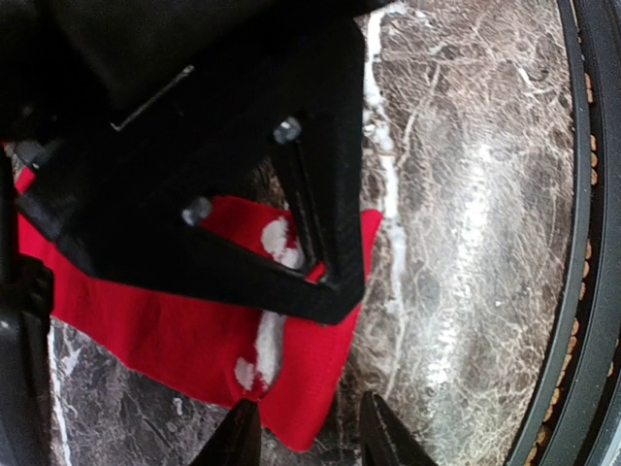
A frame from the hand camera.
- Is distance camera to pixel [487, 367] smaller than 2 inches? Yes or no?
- No
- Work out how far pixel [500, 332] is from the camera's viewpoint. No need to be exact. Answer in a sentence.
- The camera is separated from pixel [500, 332] by 4 inches.
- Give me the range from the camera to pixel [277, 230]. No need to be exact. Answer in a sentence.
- The camera is separated from pixel [277, 230] by 5 inches.
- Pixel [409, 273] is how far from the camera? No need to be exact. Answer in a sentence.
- Pixel [409, 273] appears at a camera distance of 4 inches.
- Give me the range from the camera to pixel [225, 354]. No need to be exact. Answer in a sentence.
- The camera sees pixel [225, 354] at a depth of 4 inches.
